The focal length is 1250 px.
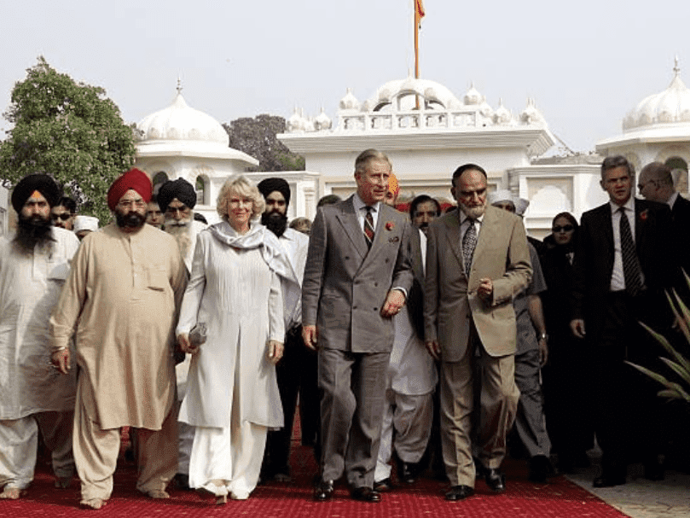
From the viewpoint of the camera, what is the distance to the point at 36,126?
3188 centimetres

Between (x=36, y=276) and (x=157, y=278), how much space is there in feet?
2.57

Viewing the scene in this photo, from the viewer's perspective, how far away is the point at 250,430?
275 inches

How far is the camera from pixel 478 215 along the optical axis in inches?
286

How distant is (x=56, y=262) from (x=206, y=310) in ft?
3.39

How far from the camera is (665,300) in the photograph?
7.56m

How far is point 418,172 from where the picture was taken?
3358 centimetres

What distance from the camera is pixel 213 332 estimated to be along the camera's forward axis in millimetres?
6972

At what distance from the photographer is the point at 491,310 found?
714 centimetres

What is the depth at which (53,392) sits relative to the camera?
23.6ft

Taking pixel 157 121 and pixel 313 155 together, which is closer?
pixel 313 155

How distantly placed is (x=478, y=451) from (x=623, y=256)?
1480mm

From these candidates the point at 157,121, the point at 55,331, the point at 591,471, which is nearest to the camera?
the point at 55,331

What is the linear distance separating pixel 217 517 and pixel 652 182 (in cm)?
379

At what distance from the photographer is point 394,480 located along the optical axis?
767cm

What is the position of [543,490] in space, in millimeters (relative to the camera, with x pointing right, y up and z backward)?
(1159, -1348, -7263)

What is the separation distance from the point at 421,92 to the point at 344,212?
27.8 m

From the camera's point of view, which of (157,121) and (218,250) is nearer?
(218,250)

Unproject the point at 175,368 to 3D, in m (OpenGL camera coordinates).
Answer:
(-0.97, -0.62, -7.13)

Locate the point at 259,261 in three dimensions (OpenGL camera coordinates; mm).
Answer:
(-484, -15, -7075)

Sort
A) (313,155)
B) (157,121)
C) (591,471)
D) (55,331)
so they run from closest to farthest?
(55,331), (591,471), (313,155), (157,121)

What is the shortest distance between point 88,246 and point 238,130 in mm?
60950

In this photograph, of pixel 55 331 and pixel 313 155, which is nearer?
pixel 55 331
